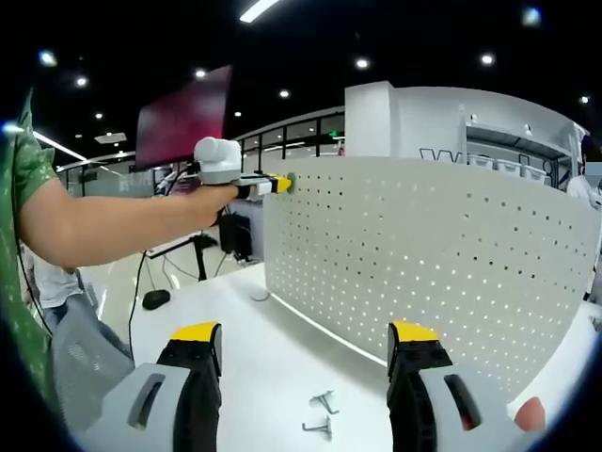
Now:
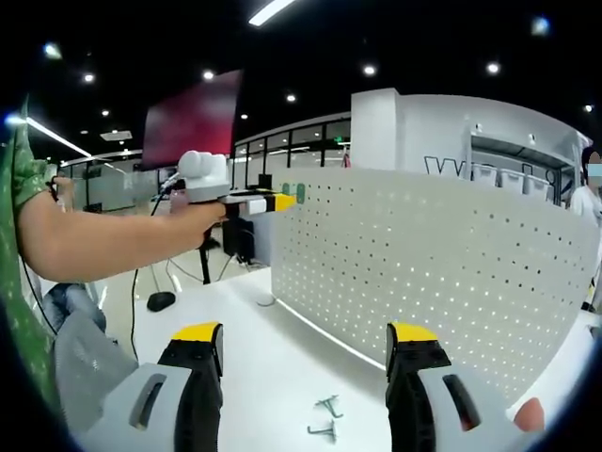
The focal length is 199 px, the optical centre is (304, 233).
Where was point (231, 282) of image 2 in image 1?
[227, 277]
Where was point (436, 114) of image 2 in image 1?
[431, 106]
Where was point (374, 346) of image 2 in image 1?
[370, 339]
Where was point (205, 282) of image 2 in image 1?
[200, 278]
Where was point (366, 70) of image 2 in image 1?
[358, 63]
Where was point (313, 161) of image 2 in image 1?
[308, 156]
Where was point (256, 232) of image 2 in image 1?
[252, 228]
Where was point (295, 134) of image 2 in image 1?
[290, 129]
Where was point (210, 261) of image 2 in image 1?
[206, 258]
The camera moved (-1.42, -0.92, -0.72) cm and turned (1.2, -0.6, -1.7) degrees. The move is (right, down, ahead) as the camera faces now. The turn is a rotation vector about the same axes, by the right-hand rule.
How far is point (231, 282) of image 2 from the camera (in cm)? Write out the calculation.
Same point in image 1: (227, 277)
Lens distortion: small
Without the rotation = (227, 277) rotated by (-1.2, 0.6, 1.7) degrees = (228, 279)
Disparity in x = 228 - 231 = -3 px, too small to triangulate
Estimated depth ≈ 64.9 cm
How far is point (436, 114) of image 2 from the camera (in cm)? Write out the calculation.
Same point in image 1: (431, 106)
Lens distortion: too large to triangulate
Estimated depth ≈ 186.8 cm
